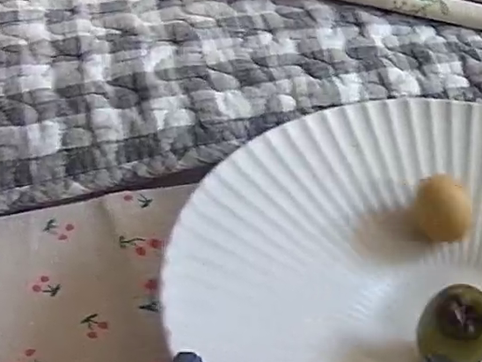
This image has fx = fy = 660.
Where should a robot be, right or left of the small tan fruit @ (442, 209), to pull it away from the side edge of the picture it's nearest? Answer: left
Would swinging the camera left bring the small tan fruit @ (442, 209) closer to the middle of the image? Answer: no
